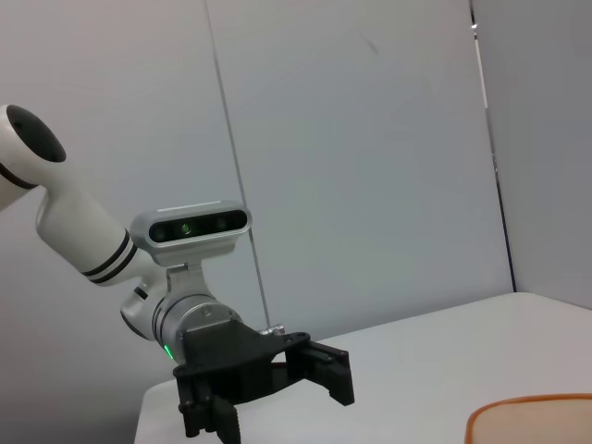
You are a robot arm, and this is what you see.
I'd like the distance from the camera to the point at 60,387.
~78.4 cm
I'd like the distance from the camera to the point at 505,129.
~88.5 cm
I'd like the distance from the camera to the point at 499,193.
~93.7 cm
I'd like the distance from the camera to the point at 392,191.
~90.0 cm
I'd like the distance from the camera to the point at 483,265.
~94.4 cm
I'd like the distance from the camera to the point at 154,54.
~80.3 cm
